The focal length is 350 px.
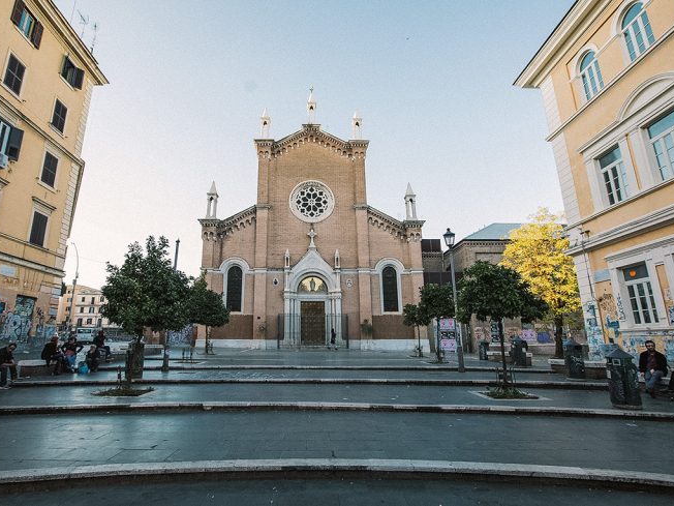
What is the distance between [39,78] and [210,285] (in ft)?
57.3

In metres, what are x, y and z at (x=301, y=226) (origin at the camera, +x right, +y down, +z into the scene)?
(-3.24, -2.38, 31.12)

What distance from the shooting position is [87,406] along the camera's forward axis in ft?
24.6

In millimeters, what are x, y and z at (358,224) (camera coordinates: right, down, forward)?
(1746, -2531, 31013)

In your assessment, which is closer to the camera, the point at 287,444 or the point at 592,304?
the point at 287,444

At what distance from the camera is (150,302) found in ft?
33.0

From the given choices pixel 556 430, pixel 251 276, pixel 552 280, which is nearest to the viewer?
pixel 556 430

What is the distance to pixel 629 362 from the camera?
832 centimetres

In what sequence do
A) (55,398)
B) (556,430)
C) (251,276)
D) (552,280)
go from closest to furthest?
1. (556,430)
2. (55,398)
3. (552,280)
4. (251,276)

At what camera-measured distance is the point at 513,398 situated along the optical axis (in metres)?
9.14

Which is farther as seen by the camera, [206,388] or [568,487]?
[206,388]

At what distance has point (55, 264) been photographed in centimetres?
1495

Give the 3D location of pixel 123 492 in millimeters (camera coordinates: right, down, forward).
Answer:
(-2458, 2736, 3959)

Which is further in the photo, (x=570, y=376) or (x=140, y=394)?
(x=570, y=376)

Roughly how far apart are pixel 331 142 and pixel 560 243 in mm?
20495

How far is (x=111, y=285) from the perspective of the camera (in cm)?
1034

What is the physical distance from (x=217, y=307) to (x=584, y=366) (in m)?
17.9

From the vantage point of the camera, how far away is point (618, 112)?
38.3ft

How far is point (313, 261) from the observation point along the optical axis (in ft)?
97.7

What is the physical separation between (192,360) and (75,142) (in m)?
11.9

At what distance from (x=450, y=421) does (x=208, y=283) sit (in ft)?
82.4

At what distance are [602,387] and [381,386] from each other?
6.48 metres

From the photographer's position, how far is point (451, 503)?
3813mm
